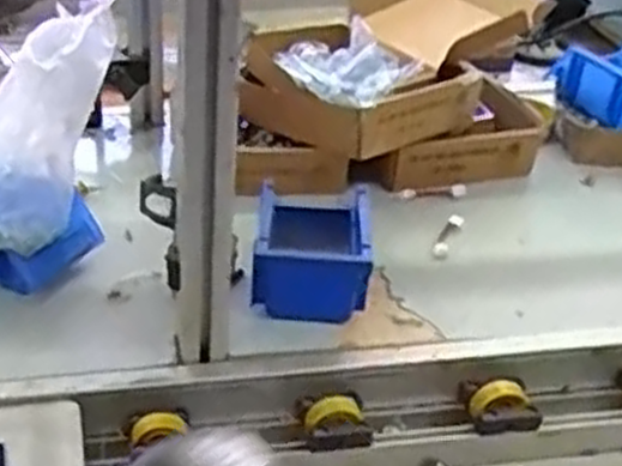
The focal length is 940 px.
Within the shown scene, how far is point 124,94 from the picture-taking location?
1.137m

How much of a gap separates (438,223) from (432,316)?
15.6cm

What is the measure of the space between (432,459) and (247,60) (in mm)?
500

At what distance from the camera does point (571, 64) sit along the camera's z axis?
47.16 inches

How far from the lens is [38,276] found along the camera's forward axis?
863mm

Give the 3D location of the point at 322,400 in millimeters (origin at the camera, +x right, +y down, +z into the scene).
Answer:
(8, 143, 796)

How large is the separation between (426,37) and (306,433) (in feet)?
1.840

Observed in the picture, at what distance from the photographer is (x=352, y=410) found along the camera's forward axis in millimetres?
801

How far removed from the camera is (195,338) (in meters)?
0.785

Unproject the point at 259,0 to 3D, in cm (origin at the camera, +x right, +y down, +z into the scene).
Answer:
(-10.1, -41.0, 173.9)

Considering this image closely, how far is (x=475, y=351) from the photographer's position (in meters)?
0.854

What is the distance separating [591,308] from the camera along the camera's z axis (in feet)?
3.004

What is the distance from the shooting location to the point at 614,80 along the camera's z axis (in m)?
1.144

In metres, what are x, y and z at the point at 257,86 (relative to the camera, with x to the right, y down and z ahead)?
(-0.066, -0.162, 1.088)

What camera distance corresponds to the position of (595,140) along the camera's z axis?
3.772 feet
